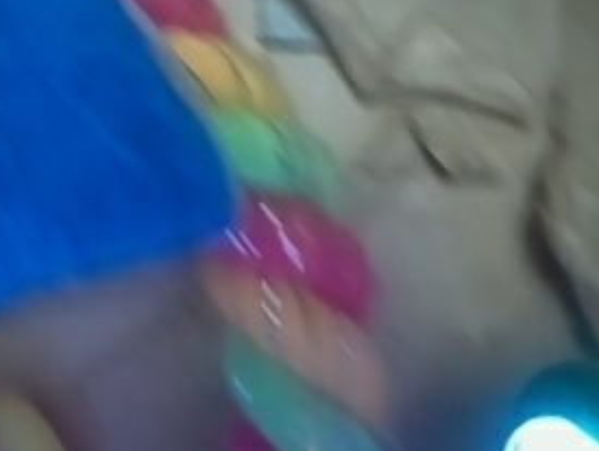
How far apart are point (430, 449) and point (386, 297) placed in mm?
19

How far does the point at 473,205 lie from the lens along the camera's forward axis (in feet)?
0.30

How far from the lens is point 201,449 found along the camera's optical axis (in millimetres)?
85

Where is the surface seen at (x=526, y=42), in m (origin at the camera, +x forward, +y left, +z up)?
(0.092, -0.029, 0.023)

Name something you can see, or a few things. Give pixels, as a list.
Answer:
- rope (286,388)

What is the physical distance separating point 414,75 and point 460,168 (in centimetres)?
1.3

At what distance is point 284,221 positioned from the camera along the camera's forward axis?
7.6 centimetres

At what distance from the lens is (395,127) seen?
0.09 metres

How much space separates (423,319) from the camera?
0.09 metres

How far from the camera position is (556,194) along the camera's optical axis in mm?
93

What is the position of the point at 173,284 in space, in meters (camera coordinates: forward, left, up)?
(0.084, 0.015, -0.007)

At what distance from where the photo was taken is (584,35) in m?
0.09

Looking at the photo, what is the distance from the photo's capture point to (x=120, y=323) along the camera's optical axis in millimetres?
83

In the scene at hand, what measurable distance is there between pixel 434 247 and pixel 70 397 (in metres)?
0.05

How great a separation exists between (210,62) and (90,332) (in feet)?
0.11
